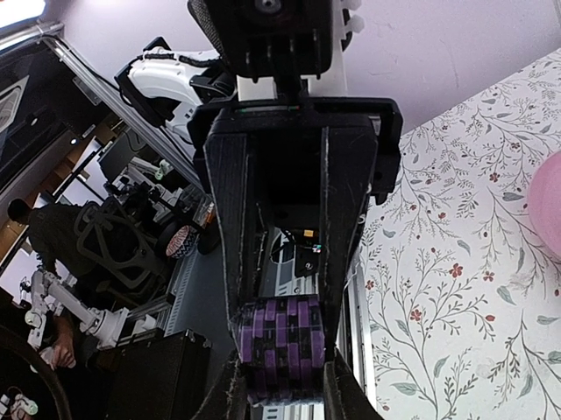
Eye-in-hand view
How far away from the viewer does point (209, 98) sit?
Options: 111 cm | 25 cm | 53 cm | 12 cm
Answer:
25 cm
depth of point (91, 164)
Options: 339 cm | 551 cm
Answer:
339 cm
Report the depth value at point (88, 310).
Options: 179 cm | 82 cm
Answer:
82 cm
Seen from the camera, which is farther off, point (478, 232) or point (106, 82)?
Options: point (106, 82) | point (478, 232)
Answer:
point (106, 82)
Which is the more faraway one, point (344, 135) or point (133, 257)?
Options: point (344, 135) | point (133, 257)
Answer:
point (133, 257)
